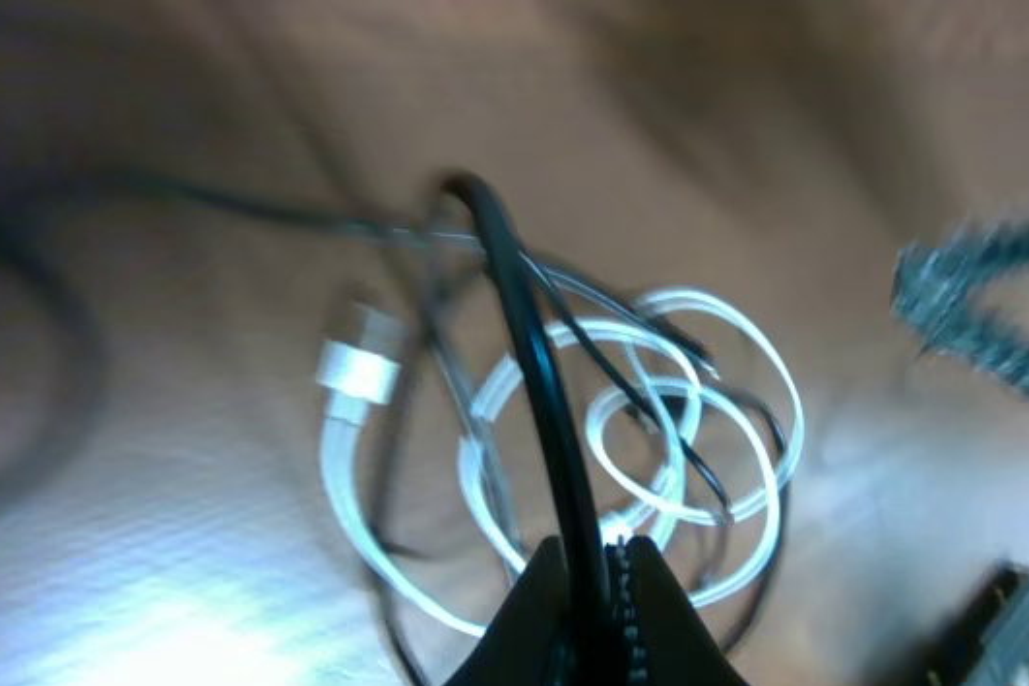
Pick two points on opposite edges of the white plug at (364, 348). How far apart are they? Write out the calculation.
True span ≈ 3.5 cm
Edges: (339, 417), (379, 310)
Apparent span = √((379 - 339)² + (417 - 310)²) = 114 px
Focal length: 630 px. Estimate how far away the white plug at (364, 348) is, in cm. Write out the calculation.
Distance = focal length × true span / apparent span = 630 × 3.5 / 114 = 19.3 cm
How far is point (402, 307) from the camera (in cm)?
20.2
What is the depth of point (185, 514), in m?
0.166
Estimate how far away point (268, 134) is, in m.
0.178
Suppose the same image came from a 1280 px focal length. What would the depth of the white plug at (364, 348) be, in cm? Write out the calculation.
Distance = focal length × true span / apparent span = 1280 × 3.5 / 114 = 39.3 cm
